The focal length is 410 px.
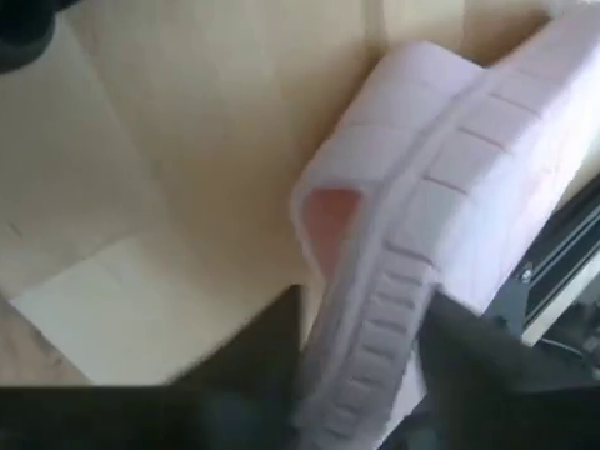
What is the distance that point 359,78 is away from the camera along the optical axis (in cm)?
14.7

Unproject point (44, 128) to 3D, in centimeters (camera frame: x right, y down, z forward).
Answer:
(-6.2, -2.4, 10.0)

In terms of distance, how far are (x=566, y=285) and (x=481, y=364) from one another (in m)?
0.347

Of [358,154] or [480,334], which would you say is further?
[358,154]

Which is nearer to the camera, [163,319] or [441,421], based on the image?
[441,421]

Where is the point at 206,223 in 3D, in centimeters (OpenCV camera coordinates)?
(-3.0, -0.1, 13.4)

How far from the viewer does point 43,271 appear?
0.369 ft

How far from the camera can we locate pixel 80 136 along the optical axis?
106 mm

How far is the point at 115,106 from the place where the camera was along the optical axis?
0.108m

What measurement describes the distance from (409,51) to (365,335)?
0.097 m

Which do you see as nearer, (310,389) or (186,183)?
(310,389)

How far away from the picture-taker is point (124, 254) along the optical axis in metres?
0.124

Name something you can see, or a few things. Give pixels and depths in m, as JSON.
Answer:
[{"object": "pink slide", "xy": [448, 213], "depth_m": 0.092}]

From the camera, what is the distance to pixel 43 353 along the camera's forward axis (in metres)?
0.122

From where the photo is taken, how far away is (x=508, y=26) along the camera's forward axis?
186mm

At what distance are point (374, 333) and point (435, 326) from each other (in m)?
0.013

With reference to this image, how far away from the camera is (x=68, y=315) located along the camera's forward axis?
12.1cm

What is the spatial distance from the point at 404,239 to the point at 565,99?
0.082 metres
